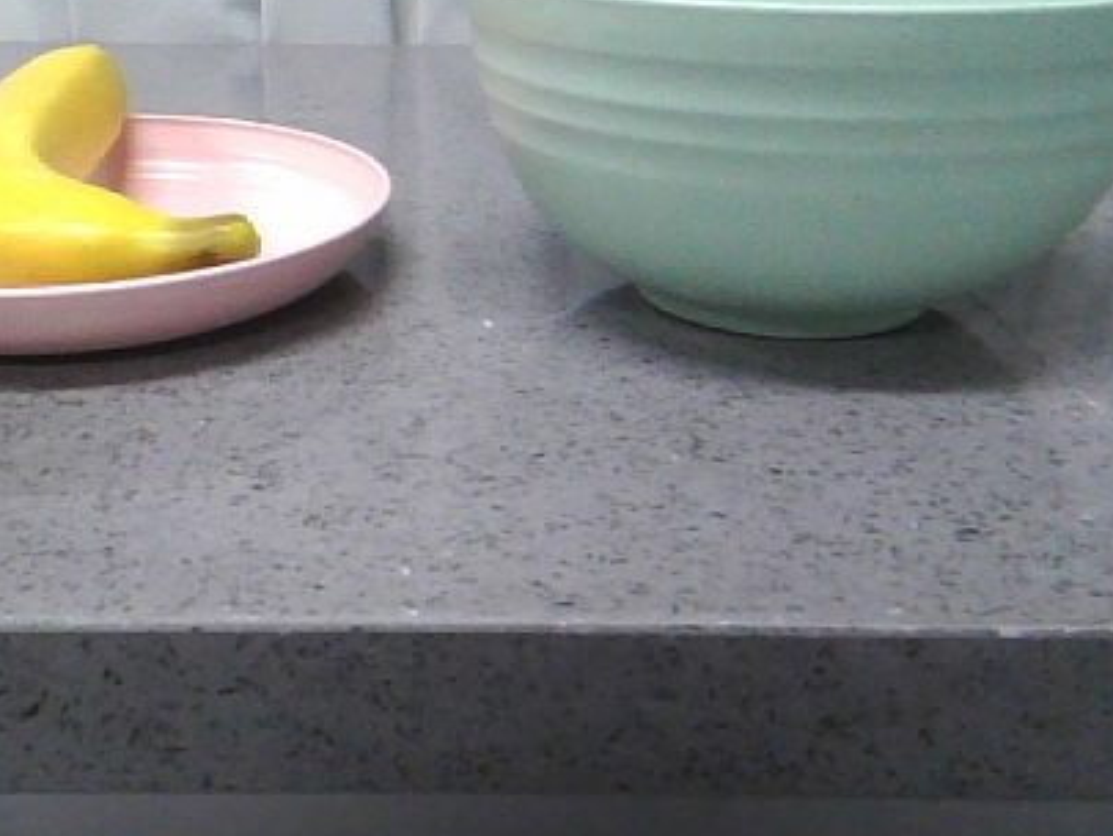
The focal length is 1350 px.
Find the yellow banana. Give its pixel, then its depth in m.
(9, 196), 0.358 m
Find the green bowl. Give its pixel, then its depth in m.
(751, 130), 0.308 m
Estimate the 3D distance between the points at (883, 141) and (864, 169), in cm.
0.7
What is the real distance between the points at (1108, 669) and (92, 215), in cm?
25.6
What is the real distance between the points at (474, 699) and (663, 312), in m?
0.172
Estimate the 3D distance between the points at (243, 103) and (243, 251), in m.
0.530
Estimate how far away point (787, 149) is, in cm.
30.8
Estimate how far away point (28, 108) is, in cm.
42.8
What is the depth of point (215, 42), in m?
0.836
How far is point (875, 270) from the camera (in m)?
0.329
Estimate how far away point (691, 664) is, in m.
0.252
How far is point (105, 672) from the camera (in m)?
0.254
